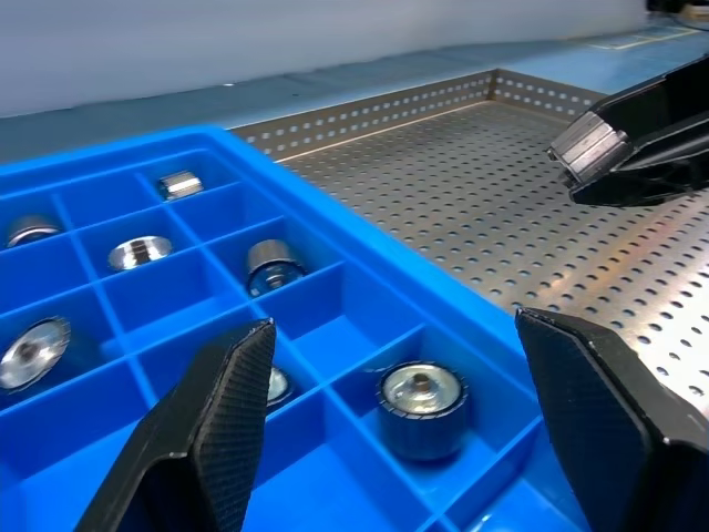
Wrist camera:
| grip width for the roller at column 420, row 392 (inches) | 1.2 |
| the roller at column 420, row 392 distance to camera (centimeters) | 16.2 |
